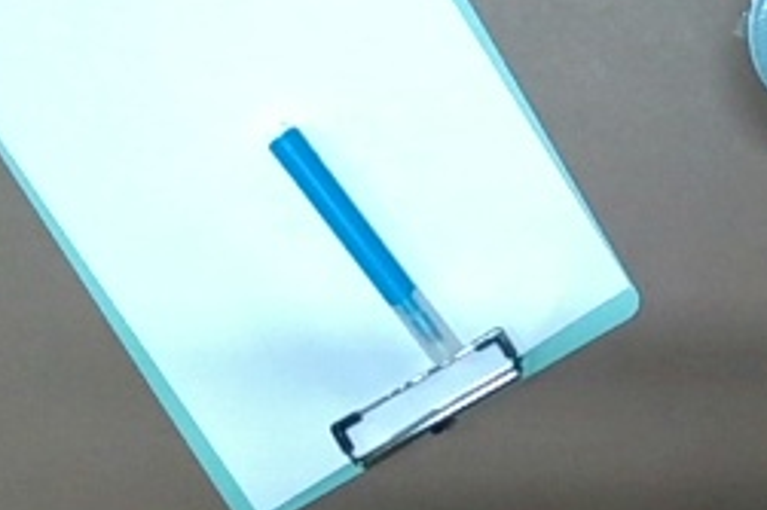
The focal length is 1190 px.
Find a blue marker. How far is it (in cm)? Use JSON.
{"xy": [294, 151], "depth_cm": 53.4}
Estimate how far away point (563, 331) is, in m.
0.556
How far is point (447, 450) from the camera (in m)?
0.570
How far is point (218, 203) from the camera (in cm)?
55.0
